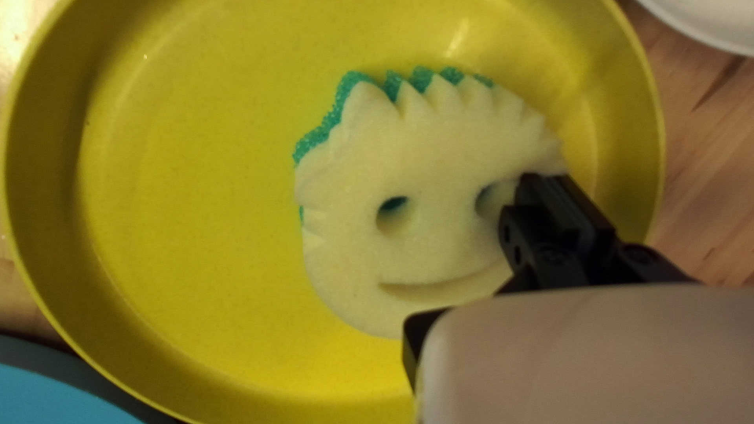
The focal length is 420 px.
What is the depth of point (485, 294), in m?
0.170
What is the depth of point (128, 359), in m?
0.189
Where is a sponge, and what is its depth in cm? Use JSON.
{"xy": [416, 165], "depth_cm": 13.9}
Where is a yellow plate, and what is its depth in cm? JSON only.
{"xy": [181, 203], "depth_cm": 17.1}
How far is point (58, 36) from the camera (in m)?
0.121
